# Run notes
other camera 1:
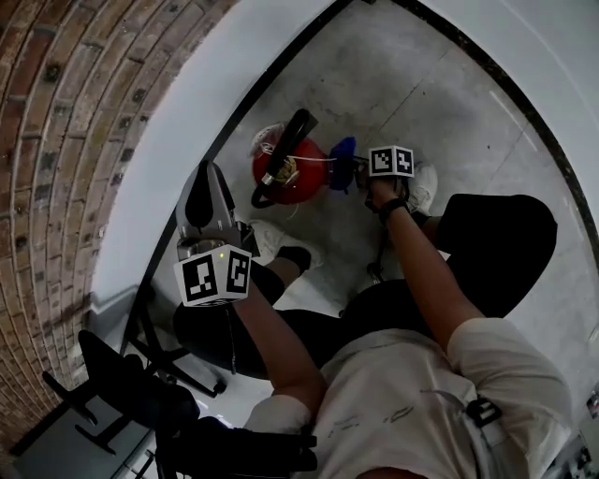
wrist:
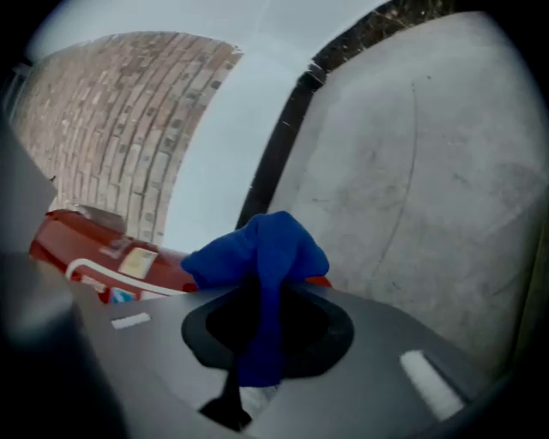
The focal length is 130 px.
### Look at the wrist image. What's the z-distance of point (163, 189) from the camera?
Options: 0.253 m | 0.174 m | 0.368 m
0.368 m

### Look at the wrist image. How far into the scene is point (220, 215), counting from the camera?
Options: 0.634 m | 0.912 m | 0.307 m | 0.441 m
0.441 m

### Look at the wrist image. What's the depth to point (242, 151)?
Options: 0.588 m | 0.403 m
0.403 m

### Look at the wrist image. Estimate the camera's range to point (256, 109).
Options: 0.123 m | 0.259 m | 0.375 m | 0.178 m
0.375 m

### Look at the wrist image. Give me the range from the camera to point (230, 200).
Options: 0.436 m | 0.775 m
0.436 m

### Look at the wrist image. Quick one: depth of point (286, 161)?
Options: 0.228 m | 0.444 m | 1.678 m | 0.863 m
0.444 m

